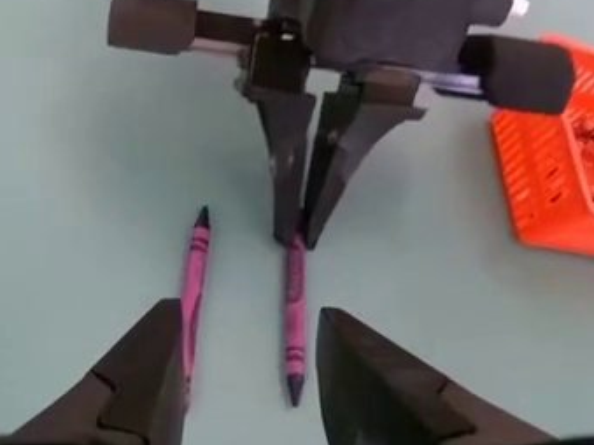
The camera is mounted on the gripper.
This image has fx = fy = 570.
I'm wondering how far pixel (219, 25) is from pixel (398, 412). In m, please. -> Somewhere around 0.18m.
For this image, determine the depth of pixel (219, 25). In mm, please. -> 219mm or so.
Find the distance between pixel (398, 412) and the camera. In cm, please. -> It's 7cm away.
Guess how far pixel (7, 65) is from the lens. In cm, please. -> That's 25cm.
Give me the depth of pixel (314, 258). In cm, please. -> Roughly 28cm from the viewpoint.
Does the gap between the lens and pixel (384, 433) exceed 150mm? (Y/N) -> N.
